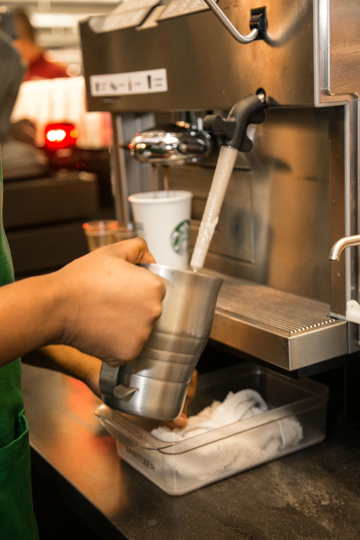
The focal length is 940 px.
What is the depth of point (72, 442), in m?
1.194
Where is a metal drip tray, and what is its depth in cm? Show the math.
Pixel: (276, 324)
Edge pixels: (216, 305), (346, 347)
Size in the image = sqrt((346 - 216)^2 + (347 - 305)^2) = 137 px
Real size ≈ 15.7 cm
Depth = focal length * real size / size in the image = 940 * 15.7 / 137 = 107.7 cm
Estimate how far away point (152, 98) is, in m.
1.259
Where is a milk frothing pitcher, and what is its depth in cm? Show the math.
Pixel: (165, 349)
Edge pixels: (133, 413), (203, 274)
Size in the image = sqrt((203 - 133)^2 + (413 - 274)^2) = 156 px
Real size ≈ 14.9 cm
Depth = focal length * real size / size in the image = 940 * 14.9 / 156 = 89.8 cm
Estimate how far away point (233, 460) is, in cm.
107.5
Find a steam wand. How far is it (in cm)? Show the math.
Pixel: (226, 164)
Edge pixels: (193, 269), (247, 96)
Size in the image = sqrt((247 - 193)^2 + (269 - 96)^2) = 181 px
Real size ≈ 20.9 cm
Depth = focal length * real size / size in the image = 940 * 20.9 / 181 = 108.5 cm
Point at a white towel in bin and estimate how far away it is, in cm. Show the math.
Pixel: (232, 444)
Edge pixels: (165, 451), (299, 424)
Size in the image = sqrt((299 - 165)^2 + (451 - 424)^2) = 137 px
Real size ≈ 15.8 cm
Depth = focal length * real size / size in the image = 940 * 15.8 / 137 = 108.4 cm
